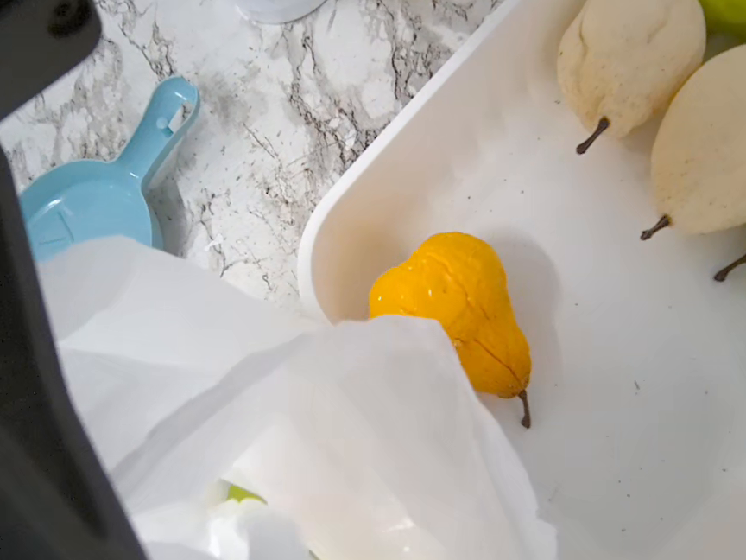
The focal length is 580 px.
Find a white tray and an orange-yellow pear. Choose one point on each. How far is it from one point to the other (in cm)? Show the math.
White tray: at (725, 522), depth ≈ 27.6 cm
Orange-yellow pear: at (458, 306), depth ≈ 27.4 cm
Offset across the image ≈ 16.0 cm
Depth offset = 27.6 - 27.4 = 0.2 cm
Total distance = √(offset across the image² + depth offset²) = √(16.0² + 0.2²) = 16.0 cm
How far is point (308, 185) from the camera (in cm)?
38.6
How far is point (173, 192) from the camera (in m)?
0.41
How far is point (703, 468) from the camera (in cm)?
28.4
